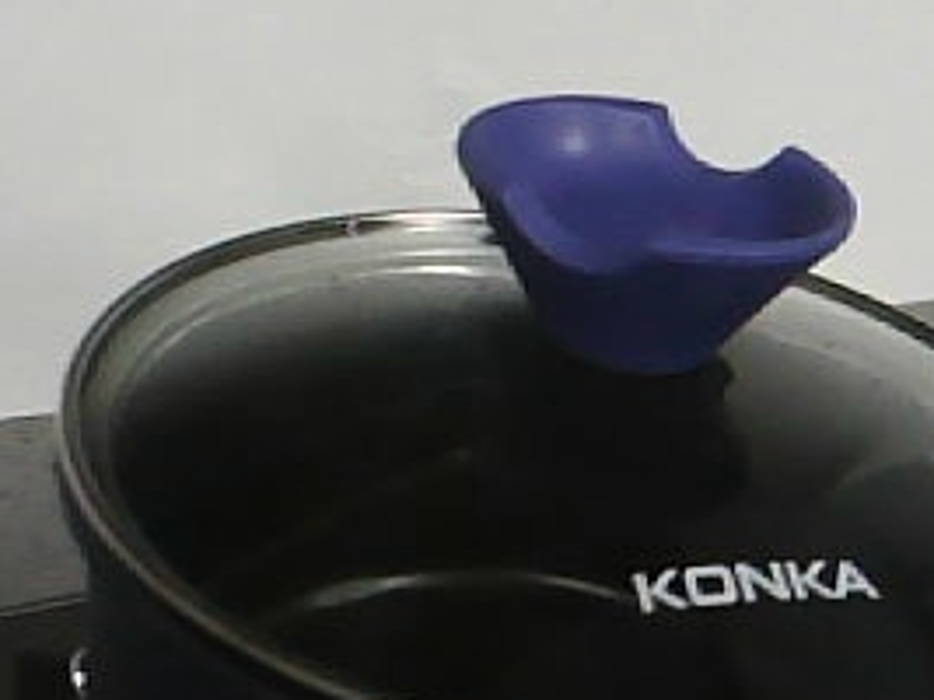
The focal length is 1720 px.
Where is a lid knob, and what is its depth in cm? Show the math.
Location: (645, 250)
Edge pixels: (470, 183), (786, 285)
Size in pixels = √((786 − 470)² + (285 − 183)²) = 332 px
Actual size ≈ 4.8 cm
Distance from the camera = focal length × actual size / size in pixels = 1720 × 4.8 / 332 = 24.9 cm
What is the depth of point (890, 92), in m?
0.64
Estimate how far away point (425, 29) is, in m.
0.52
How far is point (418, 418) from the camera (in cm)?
26.9
